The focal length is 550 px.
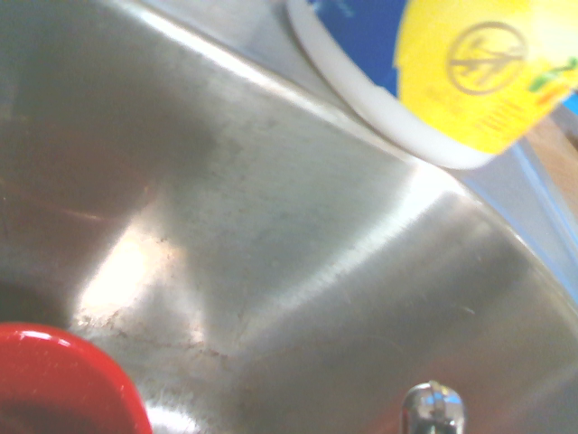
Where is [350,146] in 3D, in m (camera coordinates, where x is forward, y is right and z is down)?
(0.201, 0.022, -0.024)

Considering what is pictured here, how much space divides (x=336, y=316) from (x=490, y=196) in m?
0.088

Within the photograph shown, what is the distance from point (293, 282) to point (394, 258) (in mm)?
48

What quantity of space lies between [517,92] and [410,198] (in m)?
0.054

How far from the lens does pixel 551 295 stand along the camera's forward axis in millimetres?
210

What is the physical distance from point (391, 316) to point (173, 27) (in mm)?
151

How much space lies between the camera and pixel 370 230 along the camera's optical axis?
225mm

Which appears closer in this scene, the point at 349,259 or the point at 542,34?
the point at 542,34

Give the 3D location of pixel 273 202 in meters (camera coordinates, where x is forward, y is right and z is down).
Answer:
(0.217, -0.007, -0.004)

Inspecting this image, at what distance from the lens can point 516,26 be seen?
171 mm

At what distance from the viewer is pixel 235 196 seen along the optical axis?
0.215 metres

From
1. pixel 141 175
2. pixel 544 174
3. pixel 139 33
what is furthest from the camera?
pixel 544 174

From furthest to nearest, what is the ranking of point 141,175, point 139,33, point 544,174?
point 544,174
point 141,175
point 139,33

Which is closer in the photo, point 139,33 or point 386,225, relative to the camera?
point 139,33

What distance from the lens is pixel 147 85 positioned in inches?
7.12

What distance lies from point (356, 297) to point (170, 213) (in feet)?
0.296

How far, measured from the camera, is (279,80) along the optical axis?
0.187m

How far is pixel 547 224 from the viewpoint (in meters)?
0.232

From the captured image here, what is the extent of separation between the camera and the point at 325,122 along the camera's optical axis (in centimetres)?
19.4

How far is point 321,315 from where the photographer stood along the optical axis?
0.256 m

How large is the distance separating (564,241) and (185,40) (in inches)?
6.80

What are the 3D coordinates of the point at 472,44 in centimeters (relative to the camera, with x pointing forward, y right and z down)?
(17.6, 5.8, -5.3)

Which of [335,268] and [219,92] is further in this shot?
[335,268]
